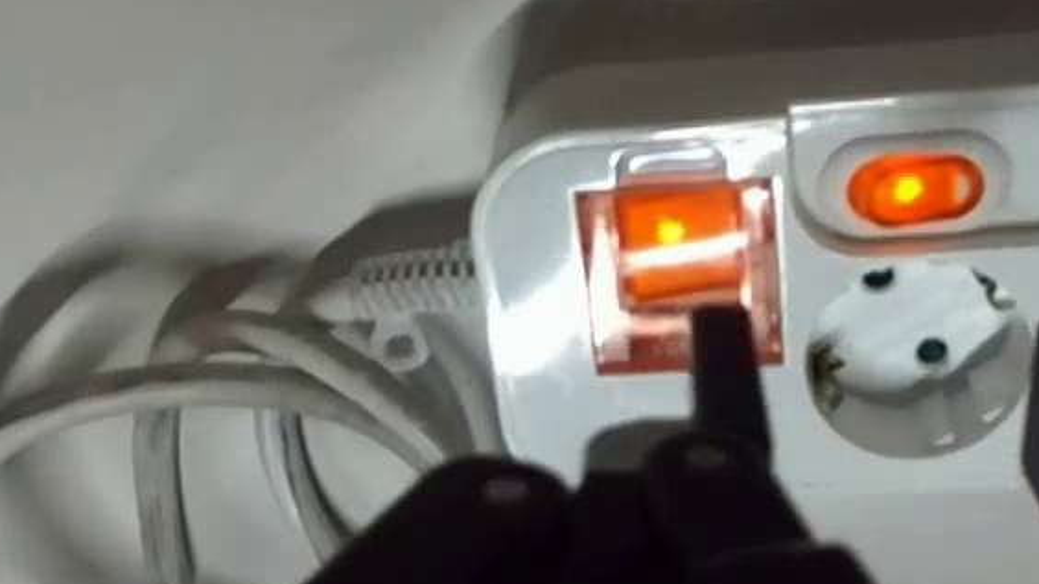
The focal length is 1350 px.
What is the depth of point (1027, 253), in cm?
22.8
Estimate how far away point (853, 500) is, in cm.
28.9
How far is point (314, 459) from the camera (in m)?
0.29
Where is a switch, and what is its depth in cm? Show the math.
Pixel: (918, 188)
Edge pixels: (846, 190), (984, 190)
Apparent size = 984 - 846 = 138 px
Physical size: about 2.3 cm
Depth = focal length * physical size / apparent size = 1350 * 2.3 / 138 = 22.5 cm
